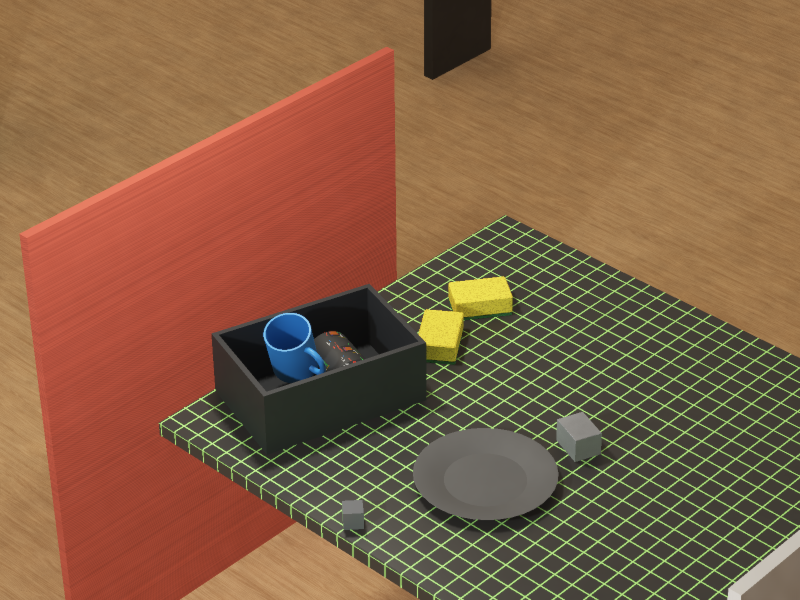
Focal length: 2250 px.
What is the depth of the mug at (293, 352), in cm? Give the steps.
Real span ~ 11.3 cm
Opposite edges: (281, 314), (302, 378)
Span in the image = sqrt((302 - 281)**2 + (378 - 314)**2) = 67 px
Distance from the camera = focal length * real span / span in the image = 2250 * 11.3 / 67 = 379.5 cm
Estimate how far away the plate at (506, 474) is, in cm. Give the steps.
Real span ~ 23.1 cm
Opposite edges: (413, 474), (557, 474)
Span in the image = 557 - 413 = 144 px
Distance from the camera = focal length * real span / span in the image = 2250 * 23.1 / 144 = 360.9 cm
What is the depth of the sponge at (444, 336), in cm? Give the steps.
Real span ~ 7.3 cm
Opposite edges: (419, 335), (460, 338)
Span in the image = sqrt((460 - 419)**2 + (338 - 335)**2) = 41 px
Distance from the camera = focal length * real span / span in the image = 2250 * 7.3 / 41 = 400.6 cm
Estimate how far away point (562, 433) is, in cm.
368.7
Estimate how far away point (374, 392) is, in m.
3.742
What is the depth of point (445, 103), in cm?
614.0
